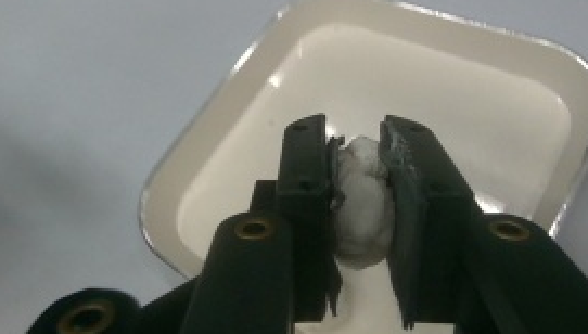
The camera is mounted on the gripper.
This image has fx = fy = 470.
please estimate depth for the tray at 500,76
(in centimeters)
roughly 19.8 centimeters
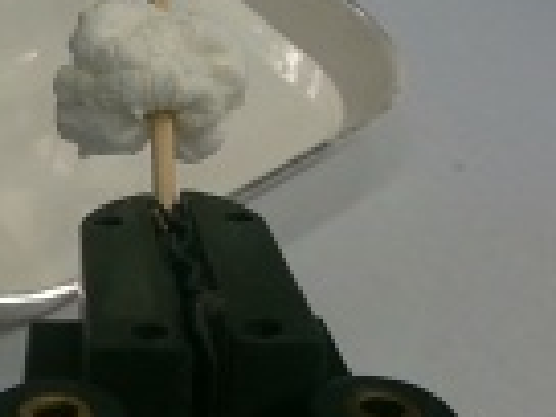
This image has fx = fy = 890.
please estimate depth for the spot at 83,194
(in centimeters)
roughly 20.1 centimeters
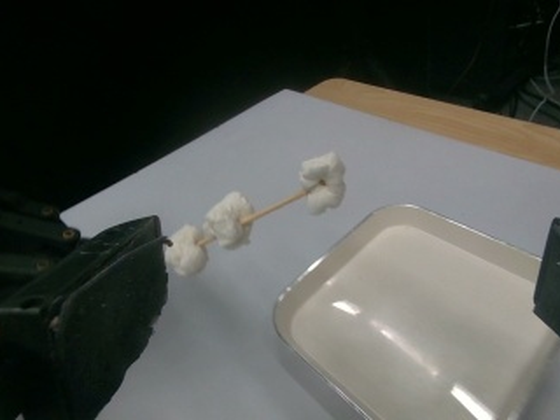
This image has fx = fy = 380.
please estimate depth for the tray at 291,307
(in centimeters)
roughly 26.9 centimeters
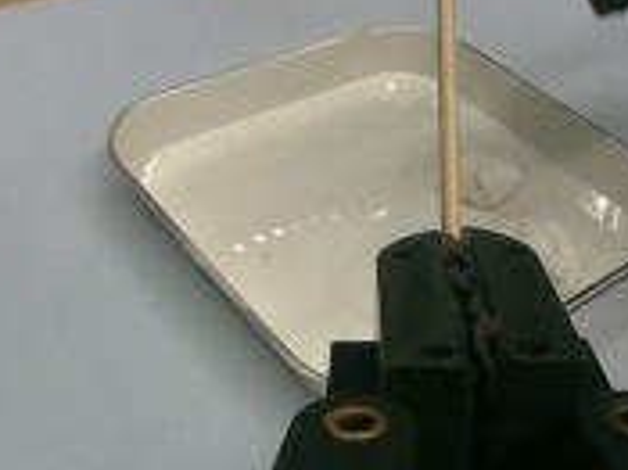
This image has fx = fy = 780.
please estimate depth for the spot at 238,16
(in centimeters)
roughly 36.5 centimeters
